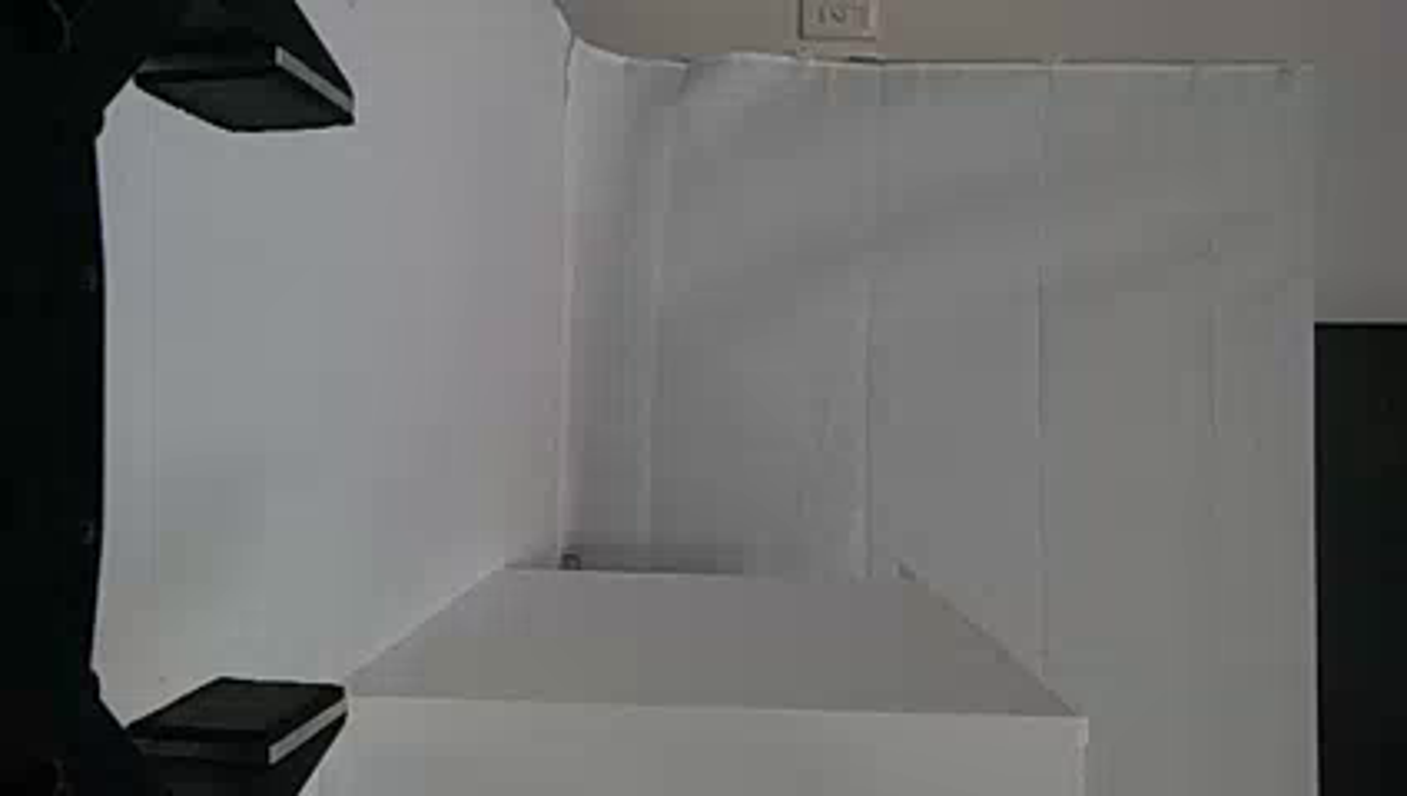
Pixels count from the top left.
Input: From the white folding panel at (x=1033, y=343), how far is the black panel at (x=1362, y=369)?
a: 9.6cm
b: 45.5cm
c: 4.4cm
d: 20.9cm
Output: b: 45.5cm
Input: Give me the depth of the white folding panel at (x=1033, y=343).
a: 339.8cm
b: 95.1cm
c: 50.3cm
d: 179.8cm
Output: b: 95.1cm
